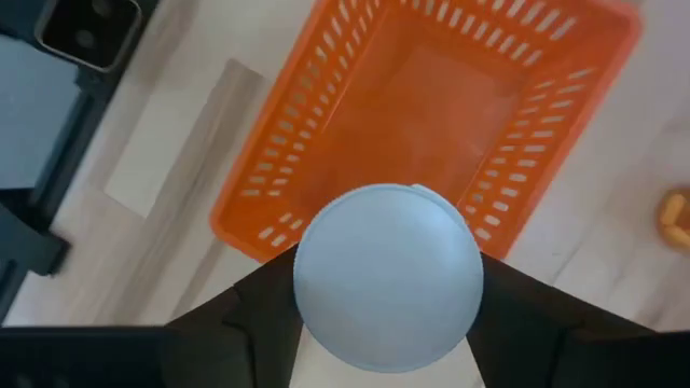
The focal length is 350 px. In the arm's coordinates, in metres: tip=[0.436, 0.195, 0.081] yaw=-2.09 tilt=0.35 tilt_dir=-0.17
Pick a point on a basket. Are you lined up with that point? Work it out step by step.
Basket: pixel (437, 93)
Where the gripper would land: (378, 255)
Gap right in the picture: about 0.027 m
Gap up in the picture: about 0.071 m
Picture right, in the arm's axes = (cos(yaw), sin(yaw)) = (cos(-2.09), sin(-2.09)) = (-0.496, -0.868)
Picture up, in the arm's axes = (-sin(yaw), cos(yaw)) = (0.868, -0.496)
Move = gap right * picture right + gap up * picture up = 0.027 * (-0.496, -0.868) + 0.071 * (0.868, -0.496) = (0.048, -0.059) m
Target = tip + move = (0.436, 0.195) + (0.048, -0.059) = (0.484, 0.136) m
Length of the move = sqrt(0.048^2 + (-0.059)^2) = 0.076 m
Lined up (within 0.02 m)? 0.076 >= 0.02, so no
